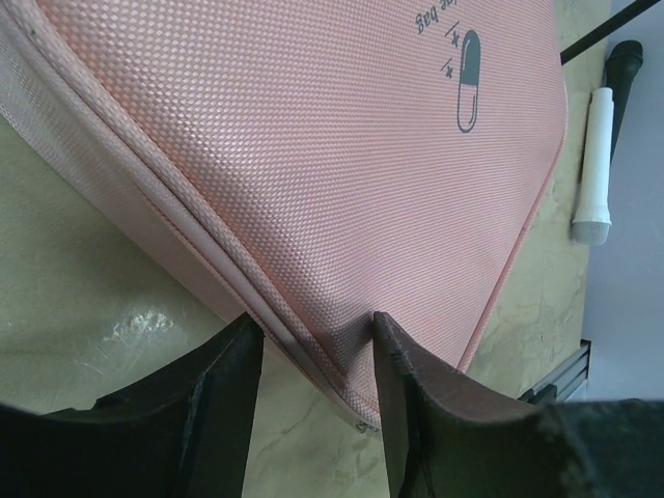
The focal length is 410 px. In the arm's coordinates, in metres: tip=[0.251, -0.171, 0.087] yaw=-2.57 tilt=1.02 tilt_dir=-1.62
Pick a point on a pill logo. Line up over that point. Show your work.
Pill logo: at (471, 49)
Where the gripper would land: (316, 319)
Error right in the image ~ 0.061 m
Error up in the image ~ 0.107 m
Image right, in the arm's axes = (cos(yaw), sin(yaw)) = (cos(-2.57), sin(-2.57)) = (-0.841, -0.541)
Image up, in the arm's axes = (-sin(yaw), cos(yaw)) = (0.541, -0.841)
Move = error right * image right + error up * image up = 0.061 * (-0.841, -0.541) + 0.107 * (0.541, -0.841) = (0.007, -0.123) m
New position = tip + move = (0.251, -0.171) + (0.007, -0.123) = (0.258, -0.294) m
Distance to move = sqrt(0.007**2 + (-0.123)**2) = 0.123 m
Lined up before moving (within 0.02 m)? 0.123 >= 0.02, so no
